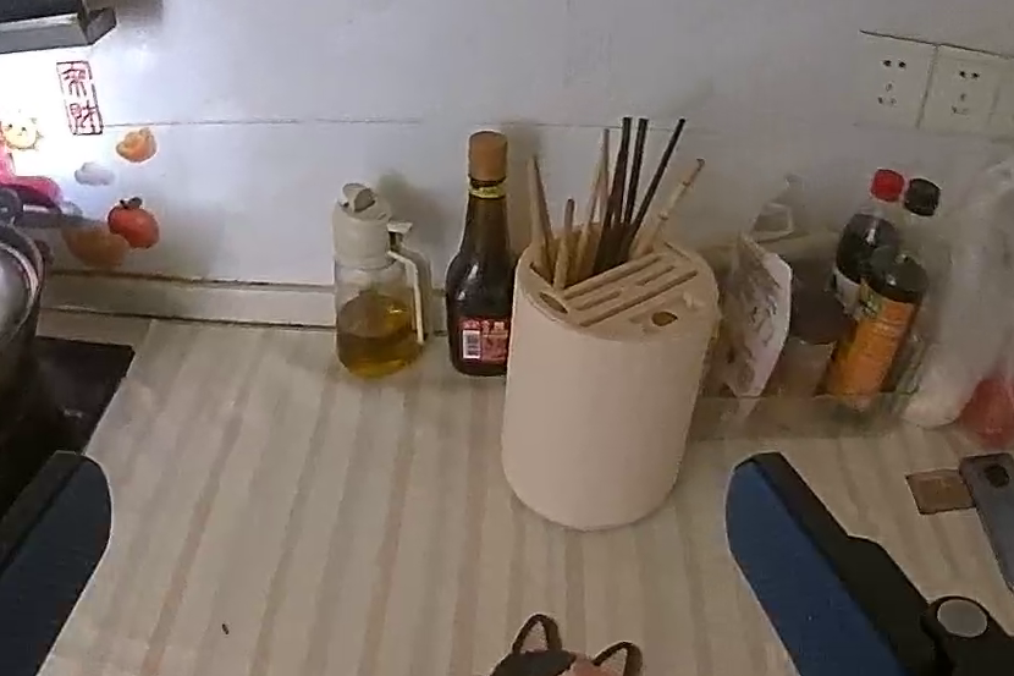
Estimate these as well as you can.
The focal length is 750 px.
[request] For a two-finger grasp, how wide is the cream cylindrical slotted holder?
[reply] 14.0 cm
